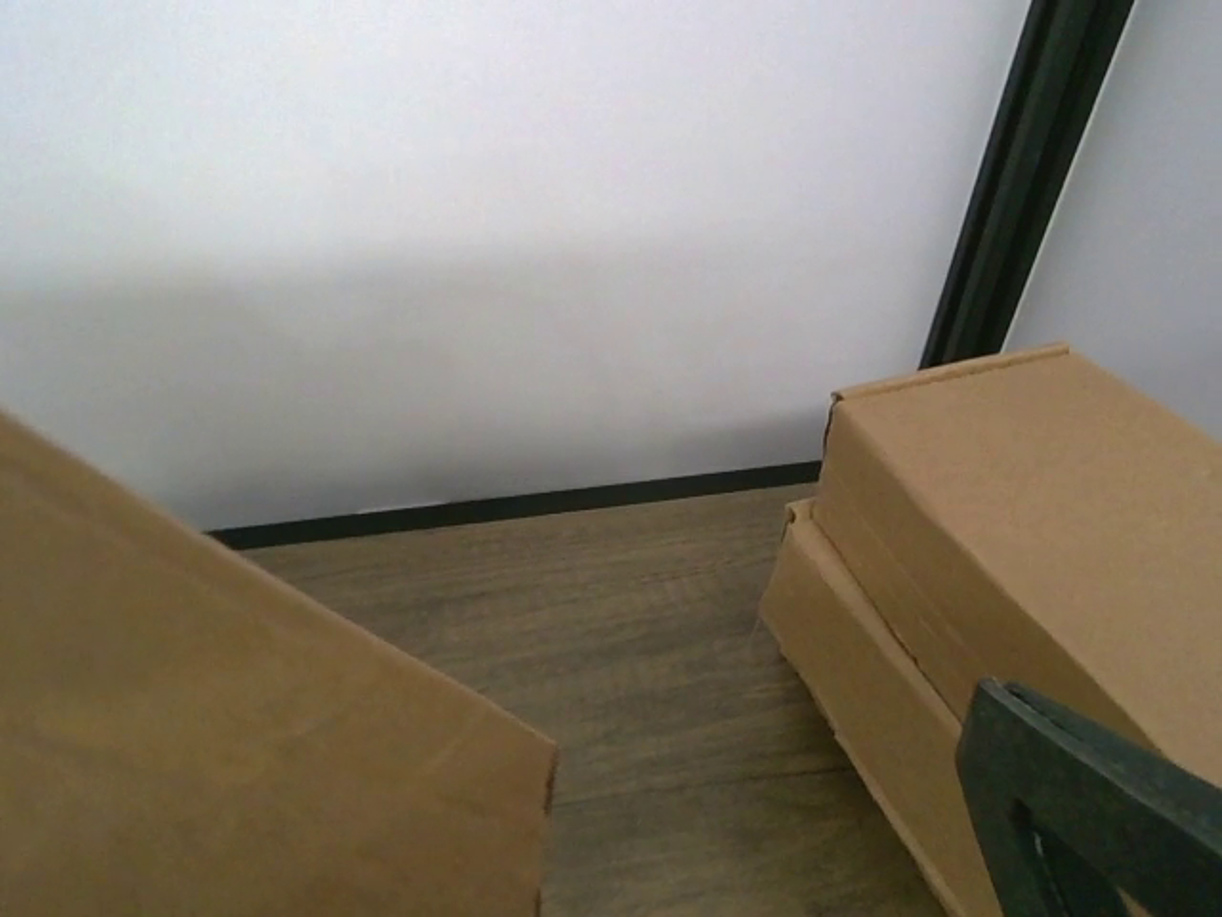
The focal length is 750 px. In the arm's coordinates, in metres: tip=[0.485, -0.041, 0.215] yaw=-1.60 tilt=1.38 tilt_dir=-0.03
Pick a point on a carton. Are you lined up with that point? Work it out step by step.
Carton: at (1020, 511)
Spot straight below the gripper: below the image
Offset right in the image ≈ 0.104 m
Offset up in the image ≈ 0.092 m
Image right, in the arm's axes = (cos(yaw), sin(yaw)) = (cos(-1.60), sin(-1.60)) = (-0.029, -1.000)
Image up, in the arm's axes = (-sin(yaw), cos(yaw)) = (1.000, -0.029)
Move = offset right × image right + offset up × image up = 0.104 × (-0.029, -1.000) + 0.092 × (1.000, -0.029) = (0.089, -0.107) m
Goal = tip + move = (0.485, -0.041) + (0.089, -0.107) = (0.574, -0.148) m
Distance to move = √(0.089² + (-0.107)²) = 0.139 m
Lined up (within 0.02 m)? 0.139 ≥ 0.02, so no
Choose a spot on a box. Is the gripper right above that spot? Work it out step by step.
Box: at (898, 730)
Spot straight below the gripper: below the image
Offset right in the image ≈ 0.085 m
Offset up in the image ≈ 0.077 m
Image right, in the arm's axes = (cos(yaw), sin(yaw)) = (cos(-1.60), sin(-1.60)) = (-0.029, -1.000)
Image up, in the arm's axes = (-sin(yaw), cos(yaw)) = (1.000, -0.029)
Move = offset right × image right + offset up × image up = 0.085 × (-0.029, -1.000) + 0.077 × (1.000, -0.029) = (0.075, -0.087) m
Goal = tip + move = (0.485, -0.041) + (0.075, -0.087) = (0.560, -0.128) m
Distance to move = √(0.075² + (-0.087)²) = 0.115 m
Lined up (within 0.02 m)? 0.115 ≥ 0.02, so no
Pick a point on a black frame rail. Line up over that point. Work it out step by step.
Black frame rail: at (1072, 37)
Spot straight below the gripper: below the image
Offset right in the image ≈ 0.191 m
Offset up in the image ≈ 0.302 m
Image right, in the arm's axes = (cos(yaw), sin(yaw)) = (cos(-1.60), sin(-1.60)) = (-0.029, -1.000)
Image up, in the arm's axes = (-sin(yaw), cos(yaw)) = (1.000, -0.029)
Move = offset right × image right + offset up × image up = 0.191 × (-0.029, -1.000) + 0.302 × (1.000, -0.029) = (0.296, -0.200) m
Goal = tip + move = (0.485, -0.041) + (0.296, -0.200) = (0.781, -0.241) m
Distance to move = √(0.296² + (-0.200)²) = 0.357 m
Already lined up (within 0.02 m)? 0.357 ≥ 0.02, so no
